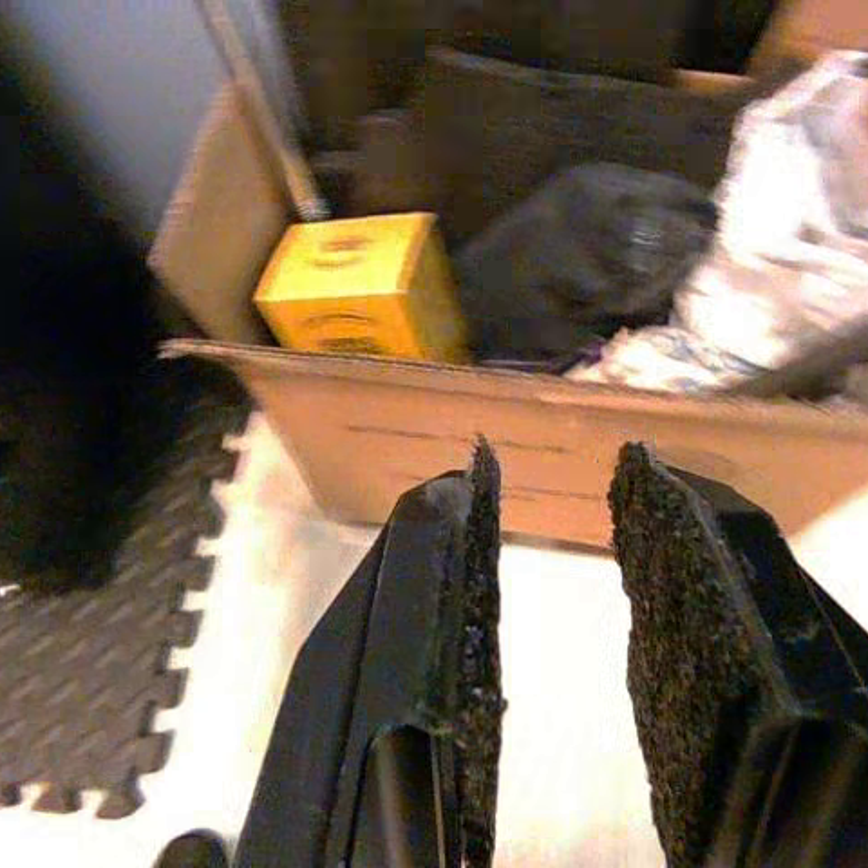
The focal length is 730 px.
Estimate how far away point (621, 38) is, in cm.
39.0
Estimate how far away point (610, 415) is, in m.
0.415
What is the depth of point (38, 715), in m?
0.643
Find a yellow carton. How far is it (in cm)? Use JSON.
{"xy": [358, 292], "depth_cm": 42.8}
